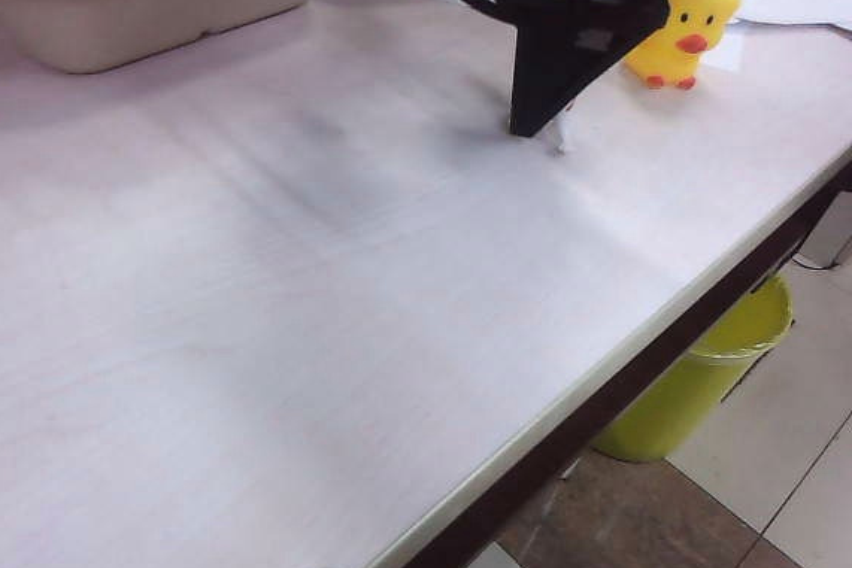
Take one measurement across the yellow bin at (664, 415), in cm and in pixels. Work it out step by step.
Real size: about 32.3 cm
Opposite edges: (620, 458), (788, 297)
Size in pixels = sqrt((788 - 620)^2 + (458 - 297)^2) = 233 px
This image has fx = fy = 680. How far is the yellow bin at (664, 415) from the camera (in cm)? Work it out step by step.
Distance from the camera = focal length * real size / size in pixels = 680 * 32.3 / 233 = 94.3 cm
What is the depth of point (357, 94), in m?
0.32
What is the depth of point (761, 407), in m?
1.11
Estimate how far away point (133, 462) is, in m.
0.19
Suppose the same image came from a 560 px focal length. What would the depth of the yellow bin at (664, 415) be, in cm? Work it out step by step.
Distance from the camera = focal length * real size / size in pixels = 560 * 32.3 / 233 = 77.6 cm
